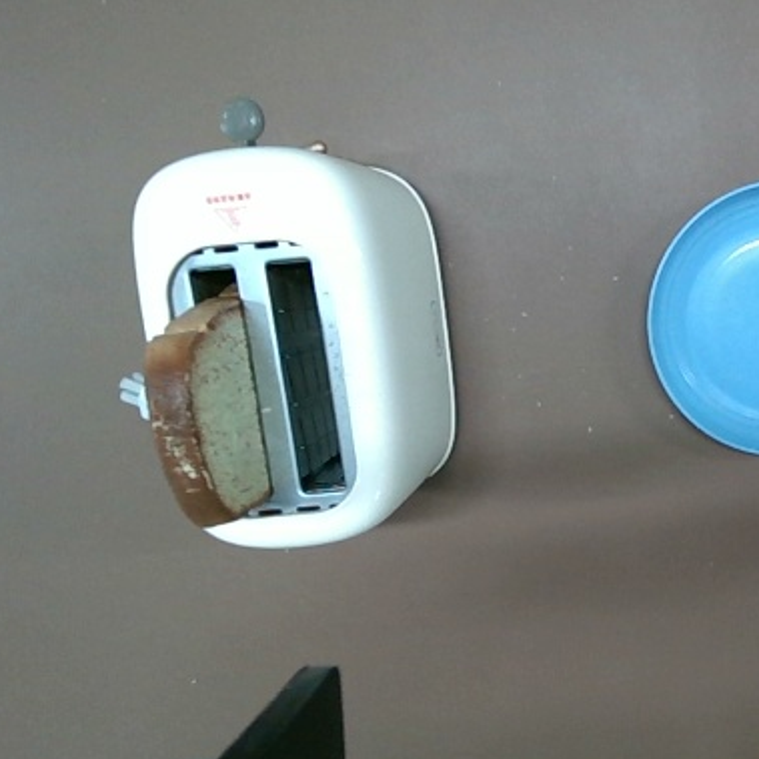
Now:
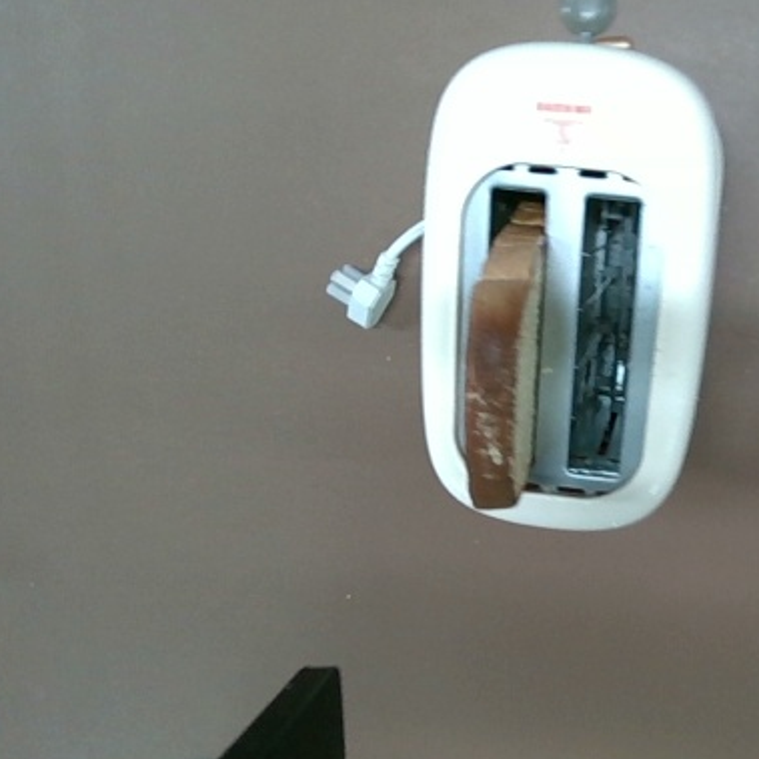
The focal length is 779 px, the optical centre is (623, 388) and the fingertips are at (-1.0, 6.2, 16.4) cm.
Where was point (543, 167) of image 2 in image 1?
[225, 247]
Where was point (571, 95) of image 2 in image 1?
[232, 187]
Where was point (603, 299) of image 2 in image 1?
[311, 346]
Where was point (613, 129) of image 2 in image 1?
[273, 206]
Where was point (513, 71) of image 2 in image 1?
[184, 177]
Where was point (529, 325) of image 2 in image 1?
[217, 367]
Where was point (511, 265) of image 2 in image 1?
[190, 322]
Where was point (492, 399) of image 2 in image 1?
[173, 424]
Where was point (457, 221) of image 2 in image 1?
[165, 302]
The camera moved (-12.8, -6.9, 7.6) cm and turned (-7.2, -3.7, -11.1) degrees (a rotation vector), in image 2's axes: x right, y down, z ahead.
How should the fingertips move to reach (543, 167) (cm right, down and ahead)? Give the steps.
In image 1: (225, 247)
Lens distortion: small
With the camera's turn undone = (225, 247) rotated by (7.2, 3.7, 11.1) degrees = (317, 78)
Disparity in x = 317 − 543 = -226 px
Pixels from centre = 317 − 623 = -306 px
Depth = (focal length × move right − pixels from centre × move ahead) ÷ disparity = (779 × (-12.8) − (-306) × 7.6) ÷ (-226) = (-9971.2 − (-2325.6)) ÷ (-226) = -7645.6 ÷ (-226) = 33.8 cm
Right of the camera = (x − centre x) × depth ÷ focal length = (543 − 623) × 33.8 ÷ 779 = -3.5 cm
Down from the camera = (y − centre y) × depth ÷ focal length = (167 − 388) × 33.8 ÷ 779 = -9.6 cm
Offset = (right, down, depth) − fingertips = (-3.5, -9.6, 33.8) − (-1.0, 6.2, 16.4) = (-2.5, -15.8, 17.4) cm
Between the fingers? no
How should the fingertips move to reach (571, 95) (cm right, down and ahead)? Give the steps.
In image 1: (232, 187)
Lens distortion: small
With the camera's turn undone = (232, 187) rotated by (7.2, 3.7, 11.1) degrees = (332, 17)
Disparity in x = 332 − 571 = -239 px
Pixels from centre = 332 − 623 = -291 px
Depth = (focal length × move right − pixels from centre × move ahead) ÷ disparity = (779 × (-12.8) − (-291) × 7.6) ÷ (-239) = (-9971.2 − (-2211.6)) ÷ (-239) = -7759.6 ÷ (-239) = 32.5 cm
Right of the camera = (x − centre x) × depth ÷ focal length = (571 − 623) × 32.5 ÷ 779 = -2.2 cm
Down from the camera = (y − centre y) × depth ÷ focal length = (95 − 388) × 32.5 ÷ 779 = -12.2 cm
Offset = (right, down, depth) − fingertips = (-2.2, -12.2, 32.5) − (-1.0, 6.2, 16.4) = (-1.2, -18.4, 16.1) cm
Between the fingers? no
